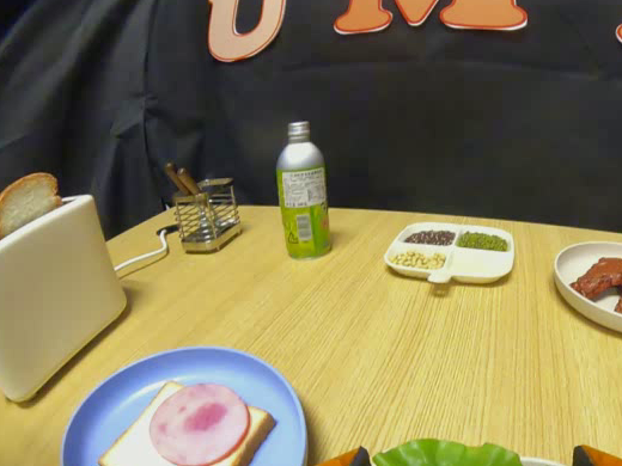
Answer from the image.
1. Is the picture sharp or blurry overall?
Fairly clear, but a little soft.
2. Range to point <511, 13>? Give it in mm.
524
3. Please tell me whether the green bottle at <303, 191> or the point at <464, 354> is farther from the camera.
green bottle
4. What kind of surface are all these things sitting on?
They are on a light brown table with a wood-grain top.
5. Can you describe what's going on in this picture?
Various foods and kitchen items are laid out in front of a dark cloth backdrop with orange letters on it. A blue plate in front holds bread topped with a round pink slice, and a white toaster with bread in it stands on the left. Further back are a metal wire holder, a green and silver bottle, a divided white dish of beans and a bowl of reddish-brown food, while something green and leafy shows at the bottom edge.
